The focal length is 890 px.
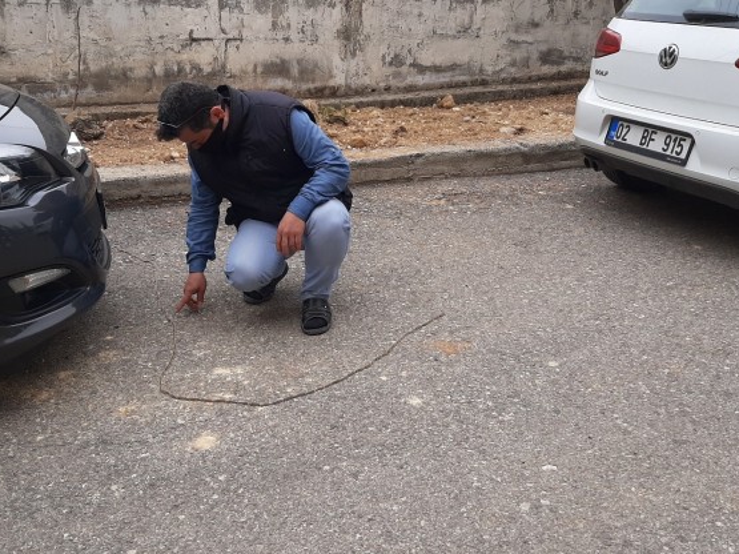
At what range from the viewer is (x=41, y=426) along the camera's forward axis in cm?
298

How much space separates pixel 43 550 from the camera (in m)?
2.39

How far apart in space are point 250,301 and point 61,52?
10.4 ft

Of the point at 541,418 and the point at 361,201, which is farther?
the point at 361,201

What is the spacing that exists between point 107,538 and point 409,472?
91 cm

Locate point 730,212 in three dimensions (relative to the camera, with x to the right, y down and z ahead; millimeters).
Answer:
(2131, -382, 5319)

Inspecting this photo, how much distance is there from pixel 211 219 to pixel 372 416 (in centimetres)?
117

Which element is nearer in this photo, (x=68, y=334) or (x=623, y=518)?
(x=623, y=518)

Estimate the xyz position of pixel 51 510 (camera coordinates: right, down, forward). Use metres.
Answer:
(-0.92, 0.68, 2.55)

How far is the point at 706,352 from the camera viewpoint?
3574mm

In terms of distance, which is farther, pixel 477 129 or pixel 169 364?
pixel 477 129

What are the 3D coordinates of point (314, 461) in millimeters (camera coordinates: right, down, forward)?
(-173, 583, 2805)

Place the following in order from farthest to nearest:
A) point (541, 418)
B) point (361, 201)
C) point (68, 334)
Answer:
point (361, 201) → point (68, 334) → point (541, 418)

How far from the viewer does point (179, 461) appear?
2.80 m

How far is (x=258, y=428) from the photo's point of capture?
9.78 ft

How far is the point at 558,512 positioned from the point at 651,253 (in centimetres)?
237

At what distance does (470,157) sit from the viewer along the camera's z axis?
5854mm

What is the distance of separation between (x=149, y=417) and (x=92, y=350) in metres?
0.60

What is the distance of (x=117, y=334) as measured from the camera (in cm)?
363

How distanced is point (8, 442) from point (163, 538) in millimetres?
773

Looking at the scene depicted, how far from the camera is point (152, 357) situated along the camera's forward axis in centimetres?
345

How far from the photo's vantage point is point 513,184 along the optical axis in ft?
18.9

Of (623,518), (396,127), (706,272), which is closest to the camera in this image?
(623,518)
